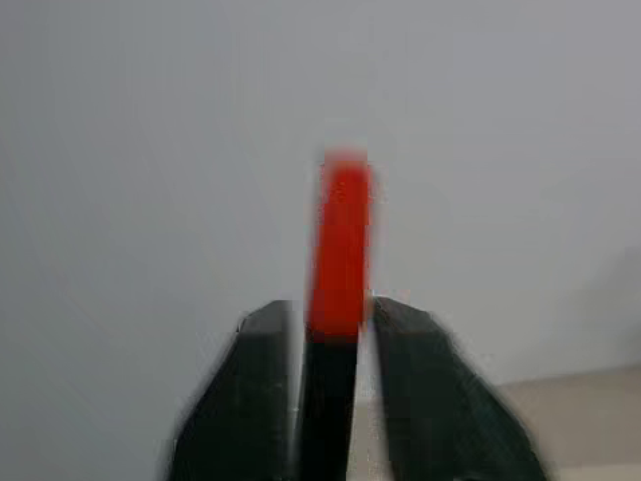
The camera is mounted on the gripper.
red-capped marker (x, y): (341, 228)
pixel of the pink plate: No pink plate visible.
